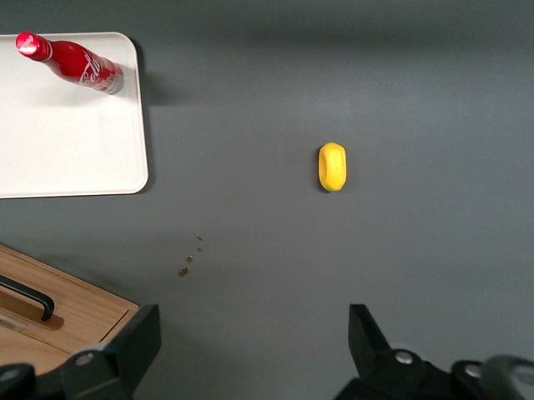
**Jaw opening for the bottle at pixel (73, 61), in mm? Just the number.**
49

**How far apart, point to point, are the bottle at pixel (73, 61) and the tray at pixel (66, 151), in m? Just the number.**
0.203

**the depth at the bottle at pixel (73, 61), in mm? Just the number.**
406

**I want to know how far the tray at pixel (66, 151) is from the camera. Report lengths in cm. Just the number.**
55.4

